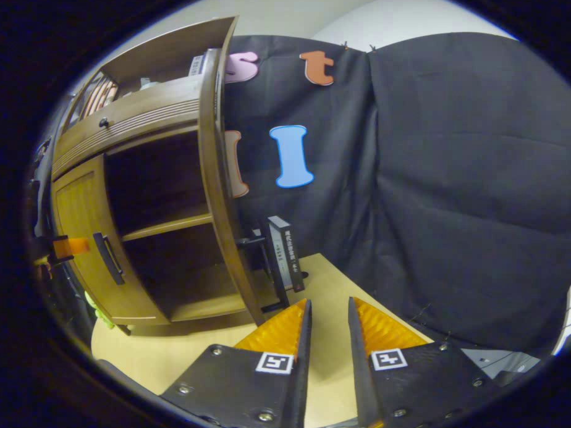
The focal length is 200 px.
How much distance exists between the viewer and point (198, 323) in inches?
22.02

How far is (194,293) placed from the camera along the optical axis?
560mm

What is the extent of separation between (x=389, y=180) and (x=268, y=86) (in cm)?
83.3

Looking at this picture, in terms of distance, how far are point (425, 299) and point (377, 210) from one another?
0.67 meters

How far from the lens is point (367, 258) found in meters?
1.15

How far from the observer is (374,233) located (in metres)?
1.11

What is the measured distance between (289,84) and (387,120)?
56.9 cm

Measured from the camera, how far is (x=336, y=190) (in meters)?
0.98

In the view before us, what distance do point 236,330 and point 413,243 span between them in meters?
0.90

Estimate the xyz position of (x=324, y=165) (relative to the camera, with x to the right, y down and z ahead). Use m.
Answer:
(0.191, -0.277, 0.953)

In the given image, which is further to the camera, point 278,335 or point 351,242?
point 351,242

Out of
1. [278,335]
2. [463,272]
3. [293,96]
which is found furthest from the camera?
[293,96]

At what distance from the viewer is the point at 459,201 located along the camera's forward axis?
1.846 feet

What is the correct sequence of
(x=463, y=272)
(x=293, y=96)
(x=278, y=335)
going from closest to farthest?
(x=278, y=335) → (x=463, y=272) → (x=293, y=96)

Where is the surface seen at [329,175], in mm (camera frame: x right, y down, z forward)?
(214, -220, 960)

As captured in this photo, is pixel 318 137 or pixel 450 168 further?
pixel 318 137

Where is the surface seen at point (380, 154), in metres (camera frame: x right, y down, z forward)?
(0.516, -0.388, 0.960)

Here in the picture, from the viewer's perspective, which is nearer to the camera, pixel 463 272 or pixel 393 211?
pixel 463 272

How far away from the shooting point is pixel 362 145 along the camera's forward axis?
987 mm

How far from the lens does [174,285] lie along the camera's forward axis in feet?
1.97

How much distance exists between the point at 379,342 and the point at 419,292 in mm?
1087

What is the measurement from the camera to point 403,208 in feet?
2.82

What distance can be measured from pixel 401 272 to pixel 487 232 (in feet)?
2.06
